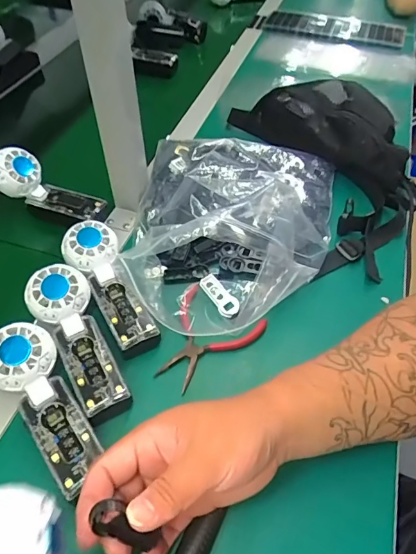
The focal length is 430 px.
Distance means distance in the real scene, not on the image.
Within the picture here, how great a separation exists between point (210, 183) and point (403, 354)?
0.30m

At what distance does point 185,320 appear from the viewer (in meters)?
0.47

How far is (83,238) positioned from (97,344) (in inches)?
5.07

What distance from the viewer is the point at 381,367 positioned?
35.3 cm

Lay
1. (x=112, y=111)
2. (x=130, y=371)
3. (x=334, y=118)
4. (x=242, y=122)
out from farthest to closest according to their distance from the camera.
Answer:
(x=242, y=122)
(x=334, y=118)
(x=112, y=111)
(x=130, y=371)

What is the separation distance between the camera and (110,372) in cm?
40.7

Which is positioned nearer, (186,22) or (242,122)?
(242,122)

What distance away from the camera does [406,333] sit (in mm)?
370

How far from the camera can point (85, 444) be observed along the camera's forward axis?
1.193ft

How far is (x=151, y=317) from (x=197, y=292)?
70mm

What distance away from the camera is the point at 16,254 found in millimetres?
549

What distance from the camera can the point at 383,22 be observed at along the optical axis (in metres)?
0.99

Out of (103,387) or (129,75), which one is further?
(129,75)

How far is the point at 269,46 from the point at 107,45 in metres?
0.70

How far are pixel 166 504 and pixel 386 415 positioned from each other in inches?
7.51

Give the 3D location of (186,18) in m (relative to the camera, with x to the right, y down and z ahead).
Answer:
(-0.050, -0.599, 0.988)

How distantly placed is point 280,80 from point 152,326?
0.62m

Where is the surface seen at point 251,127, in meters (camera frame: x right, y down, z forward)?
(0.073, -0.247, 0.704)

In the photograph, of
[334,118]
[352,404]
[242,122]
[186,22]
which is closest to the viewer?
[352,404]

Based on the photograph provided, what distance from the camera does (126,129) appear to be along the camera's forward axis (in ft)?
1.67

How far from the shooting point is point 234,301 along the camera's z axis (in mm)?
485

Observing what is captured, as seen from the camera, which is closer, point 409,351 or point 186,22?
point 409,351

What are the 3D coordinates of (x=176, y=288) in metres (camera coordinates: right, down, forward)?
(-0.037, 0.013, 0.500)
